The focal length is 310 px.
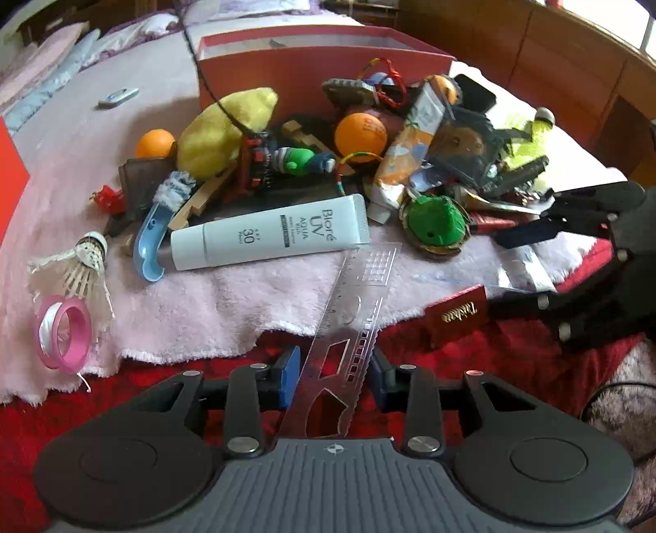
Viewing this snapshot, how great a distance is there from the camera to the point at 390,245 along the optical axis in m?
0.21

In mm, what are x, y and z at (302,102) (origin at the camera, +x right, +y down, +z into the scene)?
(-32, -175, 263)

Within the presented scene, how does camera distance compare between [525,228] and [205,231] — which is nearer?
[205,231]

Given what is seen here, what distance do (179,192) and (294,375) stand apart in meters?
0.15

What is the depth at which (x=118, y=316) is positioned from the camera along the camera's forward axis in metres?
0.15

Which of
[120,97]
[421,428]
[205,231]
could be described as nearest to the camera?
[421,428]

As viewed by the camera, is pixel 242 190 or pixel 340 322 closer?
pixel 340 322

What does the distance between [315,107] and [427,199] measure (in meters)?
0.16

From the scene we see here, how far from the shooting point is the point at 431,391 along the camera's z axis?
8.3cm

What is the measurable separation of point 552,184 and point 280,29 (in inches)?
15.87

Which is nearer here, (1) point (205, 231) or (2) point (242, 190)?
(1) point (205, 231)

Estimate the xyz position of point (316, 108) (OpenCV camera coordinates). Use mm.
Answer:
(-19, -173, 273)

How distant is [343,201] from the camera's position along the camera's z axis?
0.660 ft

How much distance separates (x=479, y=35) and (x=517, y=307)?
5.585 ft

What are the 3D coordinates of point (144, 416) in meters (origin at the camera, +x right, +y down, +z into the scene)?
(-0.048, 0.034, 0.061)

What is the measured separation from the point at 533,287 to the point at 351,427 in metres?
0.17

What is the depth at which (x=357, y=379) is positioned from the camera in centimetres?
15.0

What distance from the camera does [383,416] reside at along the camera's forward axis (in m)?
0.14

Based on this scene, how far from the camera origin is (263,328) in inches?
6.30

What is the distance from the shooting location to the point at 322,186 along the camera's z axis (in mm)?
210

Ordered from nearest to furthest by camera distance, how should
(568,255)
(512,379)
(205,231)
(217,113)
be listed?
1. (512,379)
2. (205,231)
3. (217,113)
4. (568,255)

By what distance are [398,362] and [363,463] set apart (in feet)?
0.36

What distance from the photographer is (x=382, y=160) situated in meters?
0.20
